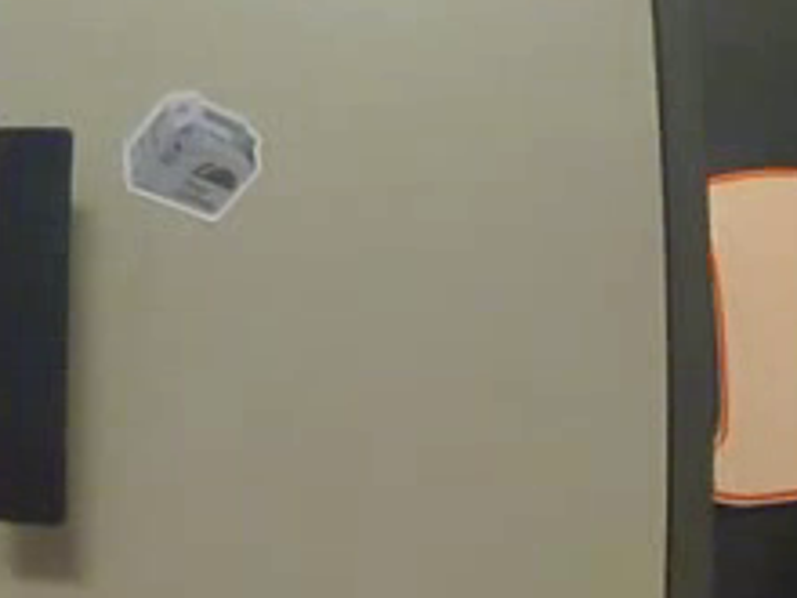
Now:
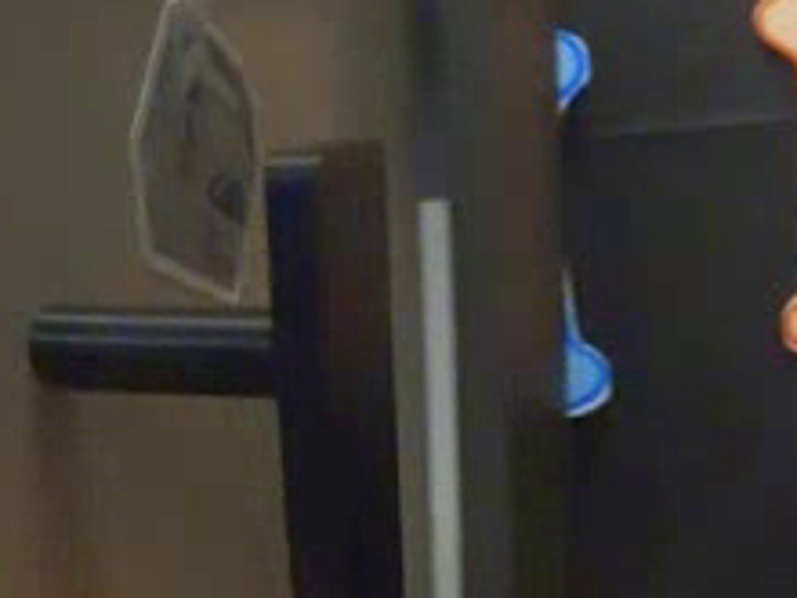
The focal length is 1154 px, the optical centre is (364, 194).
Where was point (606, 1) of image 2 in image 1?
hidden
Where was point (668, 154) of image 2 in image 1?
hidden
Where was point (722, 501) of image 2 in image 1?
out of view
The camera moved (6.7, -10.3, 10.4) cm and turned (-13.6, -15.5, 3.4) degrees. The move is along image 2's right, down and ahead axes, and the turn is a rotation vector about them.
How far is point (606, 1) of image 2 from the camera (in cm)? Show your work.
Match in image 1: hidden, so can't triangulate
Depth by eye ≈ 78.6 cm
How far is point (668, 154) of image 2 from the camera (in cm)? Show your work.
Match in image 1: hidden, so can't triangulate
Depth by eye ≈ 77.8 cm
